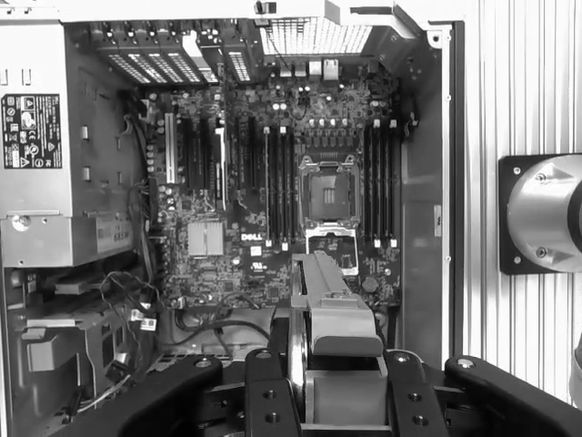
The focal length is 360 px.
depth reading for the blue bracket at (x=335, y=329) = 4 inches
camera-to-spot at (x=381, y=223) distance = 18 inches
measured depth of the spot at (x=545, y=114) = 19 inches
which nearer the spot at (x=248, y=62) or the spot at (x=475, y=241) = the spot at (x=248, y=62)
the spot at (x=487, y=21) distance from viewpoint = 19 inches
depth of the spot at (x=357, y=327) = 4 inches
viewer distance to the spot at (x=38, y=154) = 12 inches
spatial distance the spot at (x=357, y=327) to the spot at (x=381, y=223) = 15 inches
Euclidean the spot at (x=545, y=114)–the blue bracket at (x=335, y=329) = 22 inches
